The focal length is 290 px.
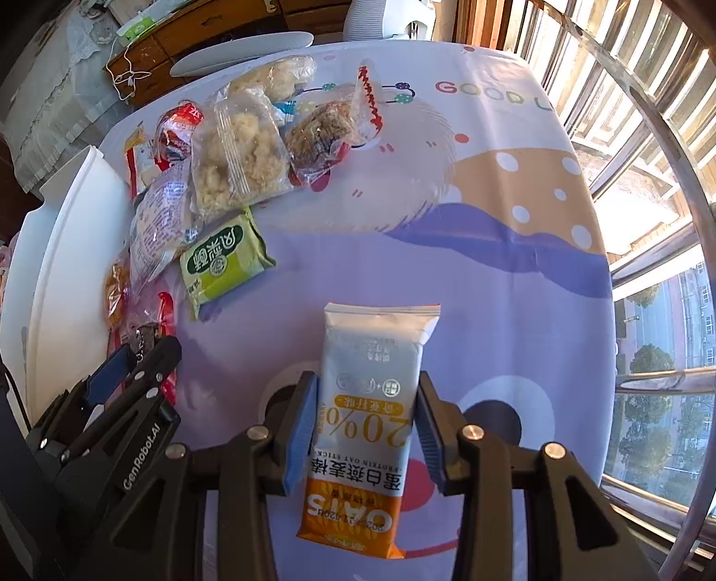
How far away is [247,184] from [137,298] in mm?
126

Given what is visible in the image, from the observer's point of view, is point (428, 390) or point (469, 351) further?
point (469, 351)

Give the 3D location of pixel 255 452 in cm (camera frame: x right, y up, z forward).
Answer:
(-2.9, -4.5, 6.7)

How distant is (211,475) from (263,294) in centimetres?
11.4

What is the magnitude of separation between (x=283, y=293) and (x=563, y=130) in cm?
26.0

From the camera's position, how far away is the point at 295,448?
74 mm

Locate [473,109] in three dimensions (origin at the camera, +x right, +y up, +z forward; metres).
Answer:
(0.091, 0.147, 0.181)

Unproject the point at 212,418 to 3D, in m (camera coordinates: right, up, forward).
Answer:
(-0.090, -0.077, 0.145)

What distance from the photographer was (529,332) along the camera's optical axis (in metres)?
0.133

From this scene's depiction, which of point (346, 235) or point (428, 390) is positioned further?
point (346, 235)

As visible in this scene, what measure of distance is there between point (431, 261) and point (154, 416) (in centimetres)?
15.5

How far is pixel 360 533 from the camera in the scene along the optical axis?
0.081 m

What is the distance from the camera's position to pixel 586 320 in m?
0.129

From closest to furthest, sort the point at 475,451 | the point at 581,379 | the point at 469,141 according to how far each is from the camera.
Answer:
the point at 475,451 → the point at 581,379 → the point at 469,141

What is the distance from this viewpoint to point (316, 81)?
0.706ft

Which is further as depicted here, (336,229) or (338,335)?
(336,229)

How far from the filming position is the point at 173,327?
16.3cm

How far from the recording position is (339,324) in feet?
0.393

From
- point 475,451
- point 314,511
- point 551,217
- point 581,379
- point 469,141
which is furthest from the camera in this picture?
point 469,141

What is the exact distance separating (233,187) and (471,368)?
6.69 inches

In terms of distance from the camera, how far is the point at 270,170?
154mm

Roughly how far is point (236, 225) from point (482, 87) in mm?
236

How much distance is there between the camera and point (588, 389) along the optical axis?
0.387 ft
